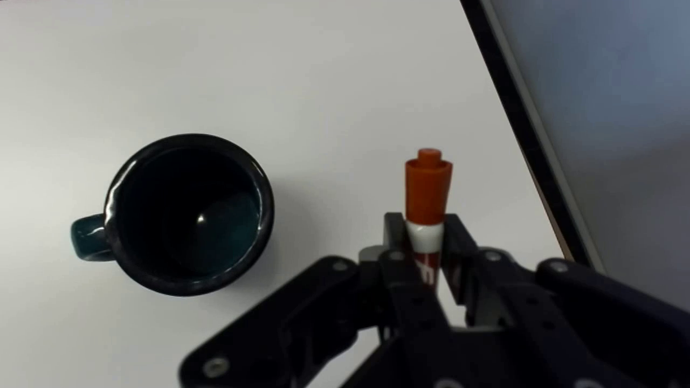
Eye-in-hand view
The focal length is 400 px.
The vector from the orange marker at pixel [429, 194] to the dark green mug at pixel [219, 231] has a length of 23.4 centimeters.
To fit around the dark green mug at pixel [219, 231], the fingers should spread 10.2 centimeters.
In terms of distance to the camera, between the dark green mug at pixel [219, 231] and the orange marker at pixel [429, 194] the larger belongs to the dark green mug.
